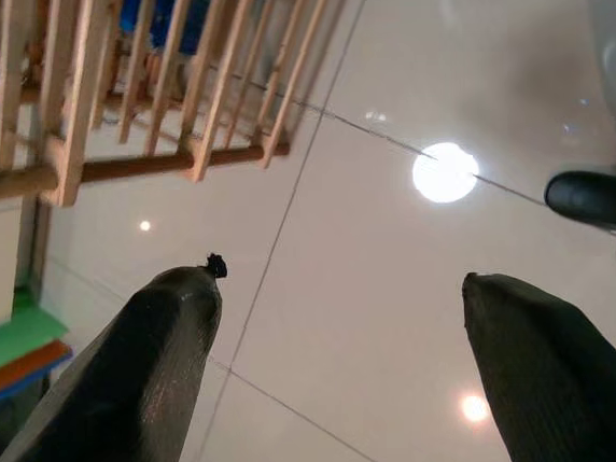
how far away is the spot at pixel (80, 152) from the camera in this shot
13.5 inches
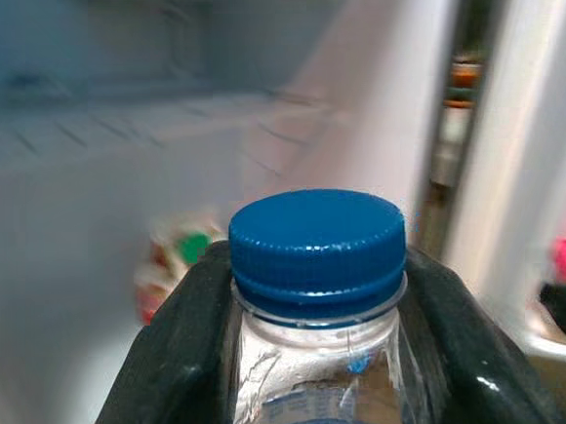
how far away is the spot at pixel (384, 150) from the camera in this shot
14.7 inches
